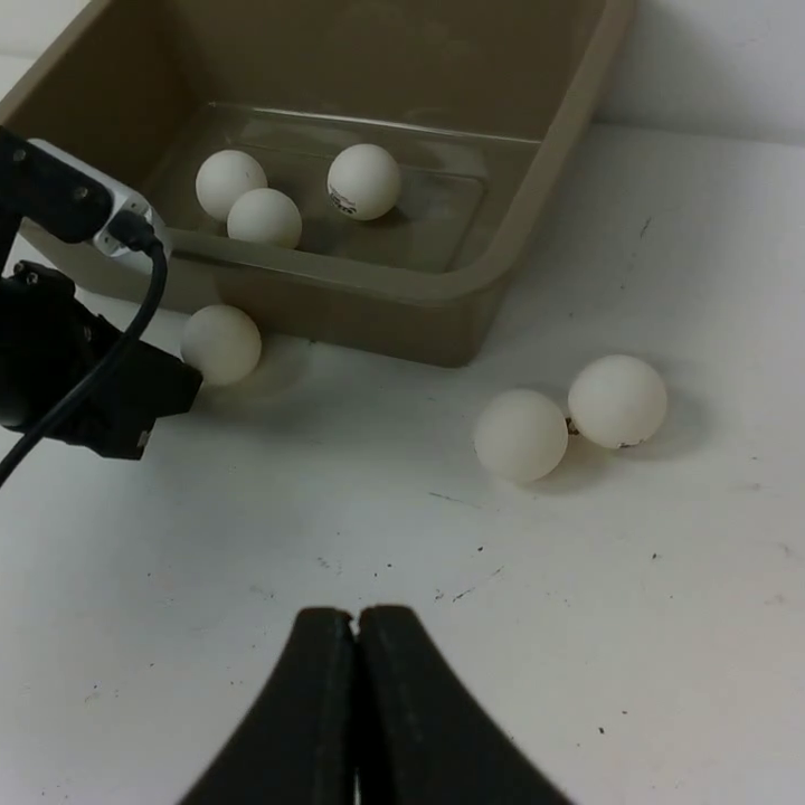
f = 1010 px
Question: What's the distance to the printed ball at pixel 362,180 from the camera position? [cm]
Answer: 53.5 cm.

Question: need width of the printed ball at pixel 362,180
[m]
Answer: 0.040 m.

